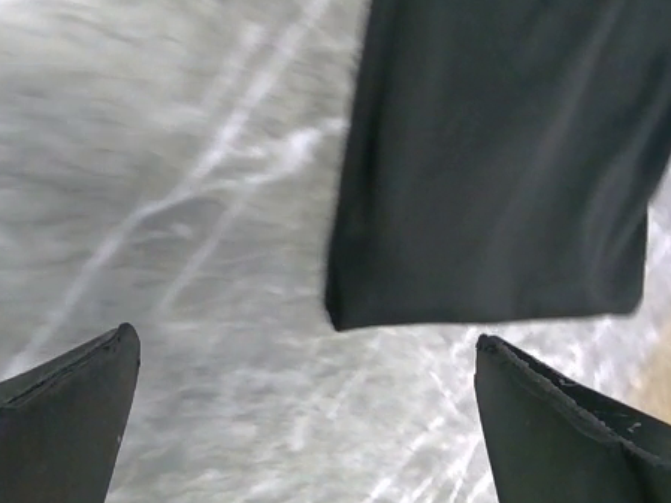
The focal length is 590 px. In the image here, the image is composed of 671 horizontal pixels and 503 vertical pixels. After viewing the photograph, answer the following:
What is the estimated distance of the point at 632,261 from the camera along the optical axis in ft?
1.255

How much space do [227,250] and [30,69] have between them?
0.089m

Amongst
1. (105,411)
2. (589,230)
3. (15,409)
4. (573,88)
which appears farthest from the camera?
(589,230)

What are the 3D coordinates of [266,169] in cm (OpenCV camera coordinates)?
(-2.6, -3.1, 22.3)

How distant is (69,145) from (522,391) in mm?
152

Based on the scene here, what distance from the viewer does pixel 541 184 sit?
311mm

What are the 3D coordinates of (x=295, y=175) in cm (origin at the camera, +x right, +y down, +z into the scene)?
(-1.6, -3.0, 23.1)

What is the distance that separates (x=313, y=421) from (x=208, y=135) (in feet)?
0.470

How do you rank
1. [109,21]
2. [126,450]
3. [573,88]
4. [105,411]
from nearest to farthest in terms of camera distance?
[105,411]
[109,21]
[126,450]
[573,88]

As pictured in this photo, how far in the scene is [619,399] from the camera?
434 mm

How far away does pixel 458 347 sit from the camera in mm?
314

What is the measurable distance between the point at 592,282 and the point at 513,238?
0.090 m

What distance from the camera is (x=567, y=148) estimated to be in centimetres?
31.3

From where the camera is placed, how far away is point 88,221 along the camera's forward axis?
0.635 ft

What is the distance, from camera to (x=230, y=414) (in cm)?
24.7

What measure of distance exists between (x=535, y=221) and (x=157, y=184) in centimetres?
20.5

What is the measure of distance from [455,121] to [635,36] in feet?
0.426

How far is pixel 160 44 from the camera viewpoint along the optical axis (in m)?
0.190

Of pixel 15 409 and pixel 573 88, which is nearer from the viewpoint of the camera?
pixel 15 409

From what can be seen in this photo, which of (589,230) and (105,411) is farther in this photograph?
(589,230)

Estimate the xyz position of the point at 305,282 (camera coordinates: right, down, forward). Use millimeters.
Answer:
(-13, 14, 249)

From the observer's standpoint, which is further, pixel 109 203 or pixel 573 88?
pixel 573 88

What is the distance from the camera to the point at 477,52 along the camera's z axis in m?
0.261
